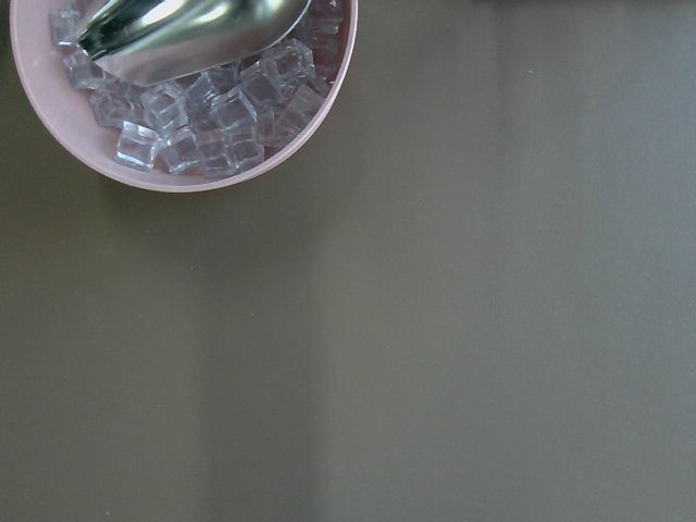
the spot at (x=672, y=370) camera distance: 367 mm
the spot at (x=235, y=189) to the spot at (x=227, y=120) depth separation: 56 mm
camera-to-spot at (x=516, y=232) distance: 371 mm
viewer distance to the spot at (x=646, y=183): 364 mm
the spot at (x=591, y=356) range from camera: 370 mm
